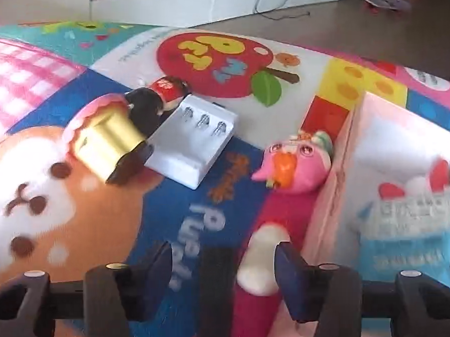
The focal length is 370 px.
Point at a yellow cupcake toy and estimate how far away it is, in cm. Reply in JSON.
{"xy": [107, 144], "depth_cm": 22.2}
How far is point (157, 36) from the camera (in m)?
0.388
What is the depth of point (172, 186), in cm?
25.7
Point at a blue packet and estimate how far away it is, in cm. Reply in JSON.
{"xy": [413, 239], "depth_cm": 19.6}
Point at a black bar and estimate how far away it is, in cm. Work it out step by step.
Pixel: (217, 289)
Edge pixels: (197, 299), (233, 301)
Size in pixels = sqrt((233 - 197)**2 + (301 - 299)**2) = 36 px
Actual size ~ 2.1 cm
Depth = focal length * actual size / size in pixels = 370 * 2.1 / 36 = 21.6 cm
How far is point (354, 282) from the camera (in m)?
0.083
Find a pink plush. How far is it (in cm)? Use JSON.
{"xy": [293, 164], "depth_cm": 24.5}
